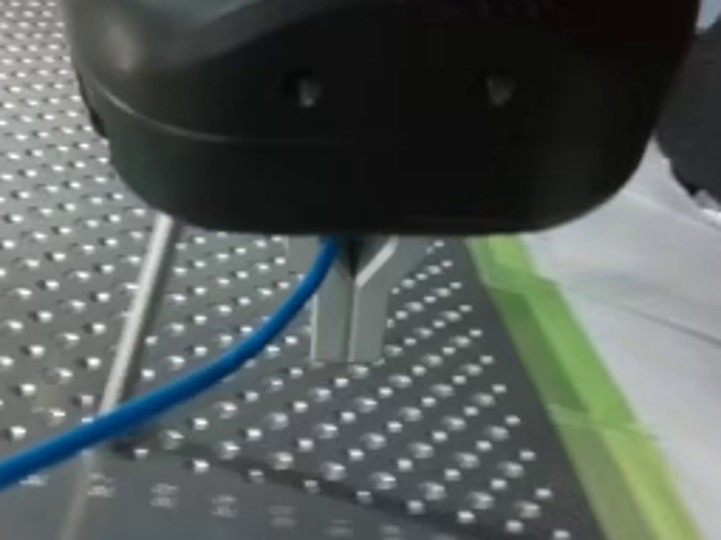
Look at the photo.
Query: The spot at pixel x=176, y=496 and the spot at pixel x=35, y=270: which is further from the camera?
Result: the spot at pixel x=35, y=270
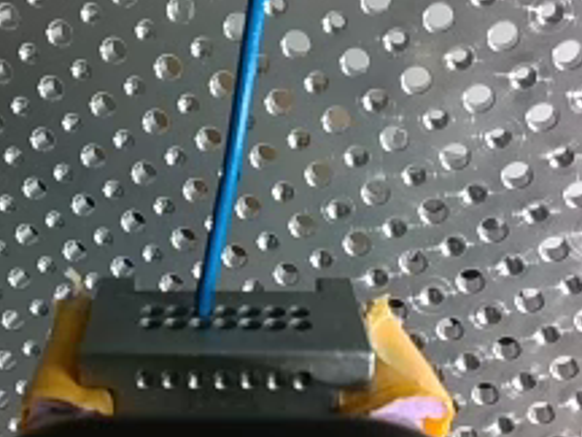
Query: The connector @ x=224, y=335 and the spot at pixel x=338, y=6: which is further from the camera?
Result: the spot at pixel x=338, y=6
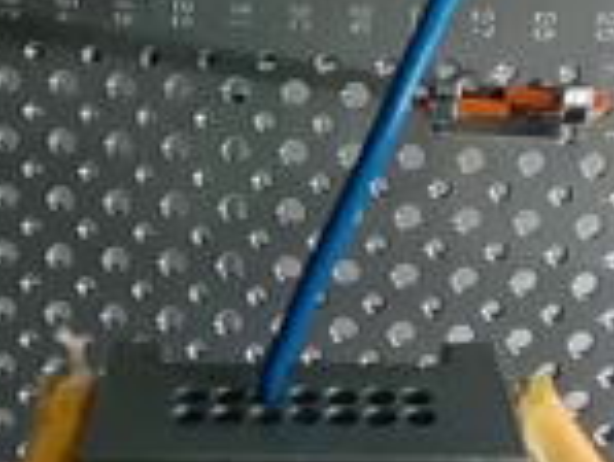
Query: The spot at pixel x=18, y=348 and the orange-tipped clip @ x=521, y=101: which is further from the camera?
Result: the spot at pixel x=18, y=348
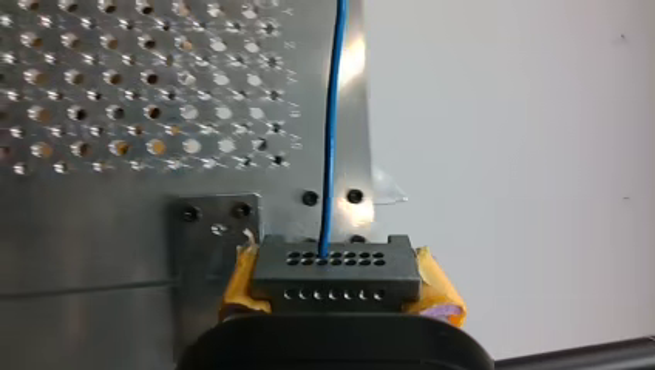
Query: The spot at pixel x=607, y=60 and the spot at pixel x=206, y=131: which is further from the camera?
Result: the spot at pixel x=607, y=60
